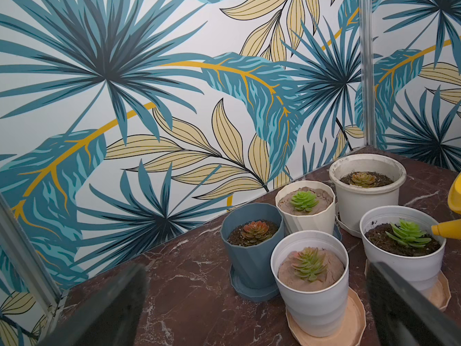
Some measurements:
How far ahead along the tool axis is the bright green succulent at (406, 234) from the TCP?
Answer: 22.6 cm
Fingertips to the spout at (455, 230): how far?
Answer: 40.3 cm
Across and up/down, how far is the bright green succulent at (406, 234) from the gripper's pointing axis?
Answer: 26.1 cm to the right, then 22.8 cm down
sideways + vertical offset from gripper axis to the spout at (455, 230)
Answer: 30.3 cm to the right, then 18.4 cm down
